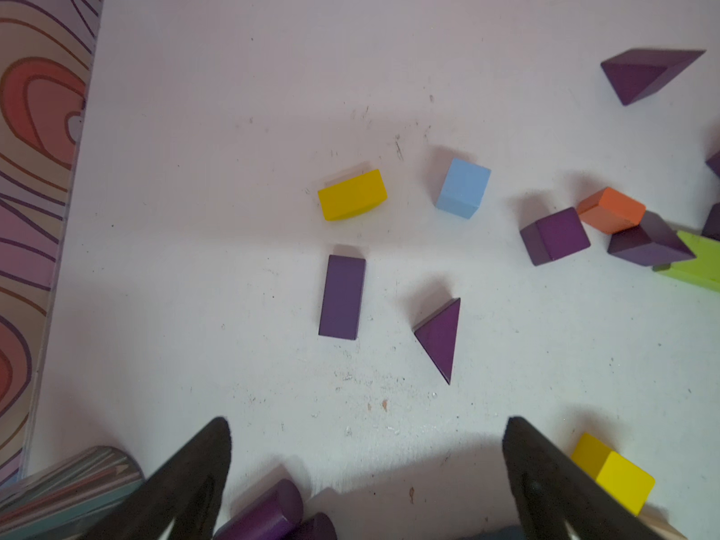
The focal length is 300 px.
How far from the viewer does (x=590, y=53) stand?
0.252 meters

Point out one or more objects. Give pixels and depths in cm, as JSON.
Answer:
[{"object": "worktop", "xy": [212, 140], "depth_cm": 28.0}, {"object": "purple wedge", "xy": [439, 336], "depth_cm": 21.2}, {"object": "purple cuboid", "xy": [340, 298], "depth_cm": 23.7}, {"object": "yellow block", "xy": [352, 194], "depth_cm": 24.4}]

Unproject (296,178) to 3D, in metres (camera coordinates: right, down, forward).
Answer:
(-0.056, -0.076, 0.267)

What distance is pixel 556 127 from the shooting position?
24.8 cm

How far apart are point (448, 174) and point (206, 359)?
241 millimetres

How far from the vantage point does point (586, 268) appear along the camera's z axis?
9.20 inches

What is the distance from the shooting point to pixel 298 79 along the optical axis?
0.911 feet

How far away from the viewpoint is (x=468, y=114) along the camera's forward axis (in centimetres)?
25.7

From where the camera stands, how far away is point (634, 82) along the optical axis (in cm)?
22.9

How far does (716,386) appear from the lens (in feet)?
0.706

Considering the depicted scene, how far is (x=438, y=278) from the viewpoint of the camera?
24.5 centimetres

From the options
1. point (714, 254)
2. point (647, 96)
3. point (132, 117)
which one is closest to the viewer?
point (714, 254)

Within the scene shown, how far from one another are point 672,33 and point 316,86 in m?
0.308

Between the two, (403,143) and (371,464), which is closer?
(371,464)

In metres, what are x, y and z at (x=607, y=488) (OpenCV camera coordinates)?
(0.158, 0.130, 0.190)

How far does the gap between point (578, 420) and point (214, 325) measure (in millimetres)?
295

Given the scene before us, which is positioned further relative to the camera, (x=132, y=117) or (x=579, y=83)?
(x=132, y=117)

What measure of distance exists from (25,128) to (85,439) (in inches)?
11.34
